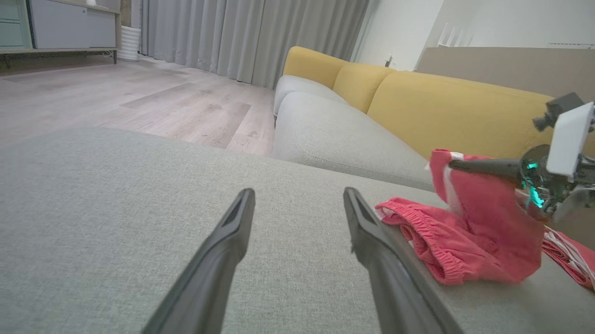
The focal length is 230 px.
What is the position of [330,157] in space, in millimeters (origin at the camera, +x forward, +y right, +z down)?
(626, 92, -54)

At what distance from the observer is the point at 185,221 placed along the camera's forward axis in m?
0.223

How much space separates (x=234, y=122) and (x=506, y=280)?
5.569ft

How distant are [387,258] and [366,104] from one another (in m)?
1.784

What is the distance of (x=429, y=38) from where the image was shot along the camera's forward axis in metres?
1.623

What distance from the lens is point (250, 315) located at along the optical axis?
166mm

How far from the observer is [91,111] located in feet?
3.989

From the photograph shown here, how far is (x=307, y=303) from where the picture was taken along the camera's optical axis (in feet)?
0.607

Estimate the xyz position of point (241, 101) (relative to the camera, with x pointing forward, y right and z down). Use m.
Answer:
(2.327, -0.573, -0.773)

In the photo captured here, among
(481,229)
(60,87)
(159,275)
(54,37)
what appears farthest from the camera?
(54,37)

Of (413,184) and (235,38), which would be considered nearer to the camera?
(413,184)

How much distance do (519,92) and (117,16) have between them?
3.143m

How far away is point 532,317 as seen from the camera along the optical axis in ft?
0.763

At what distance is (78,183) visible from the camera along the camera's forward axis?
23.6 cm

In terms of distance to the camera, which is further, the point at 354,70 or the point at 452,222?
the point at 354,70

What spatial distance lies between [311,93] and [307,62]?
1302 mm

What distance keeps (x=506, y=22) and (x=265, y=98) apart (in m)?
2.229

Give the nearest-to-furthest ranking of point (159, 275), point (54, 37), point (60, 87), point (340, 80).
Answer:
point (159, 275), point (60, 87), point (54, 37), point (340, 80)

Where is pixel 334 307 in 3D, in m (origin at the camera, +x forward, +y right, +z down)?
(0.187, 0.031, 0.109)

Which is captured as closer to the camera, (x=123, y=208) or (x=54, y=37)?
(x=123, y=208)

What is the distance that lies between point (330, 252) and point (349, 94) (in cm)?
206.2

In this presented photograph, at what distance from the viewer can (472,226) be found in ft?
0.926

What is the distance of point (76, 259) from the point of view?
165mm
